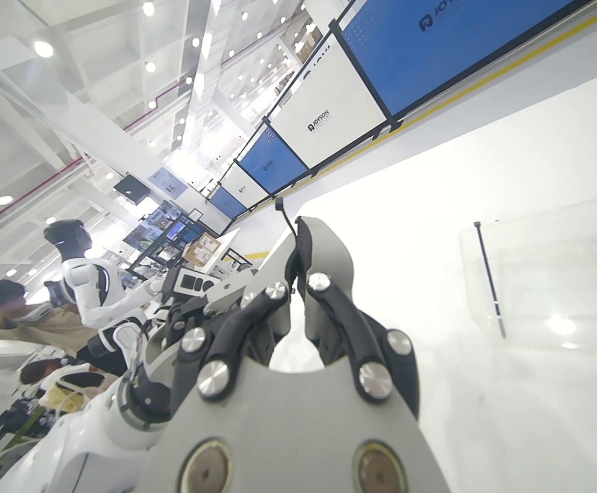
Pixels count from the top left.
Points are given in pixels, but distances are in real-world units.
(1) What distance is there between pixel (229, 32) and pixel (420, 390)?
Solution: 6.0 meters
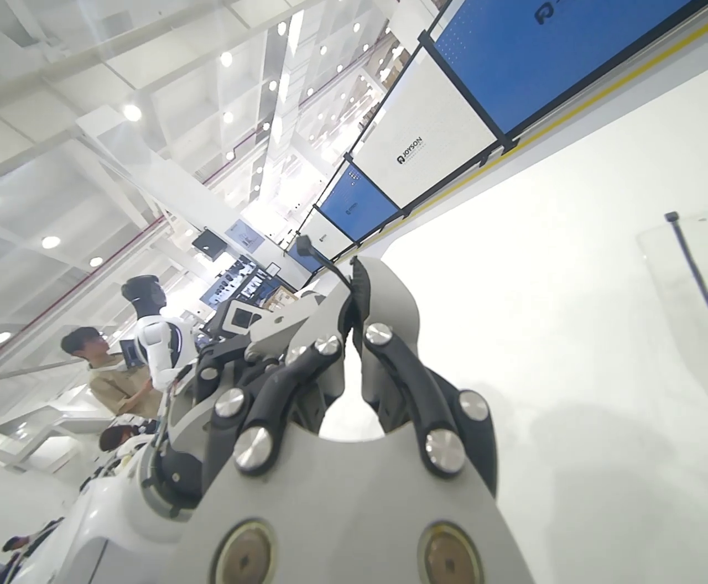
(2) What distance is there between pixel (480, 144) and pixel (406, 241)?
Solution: 1.9 meters
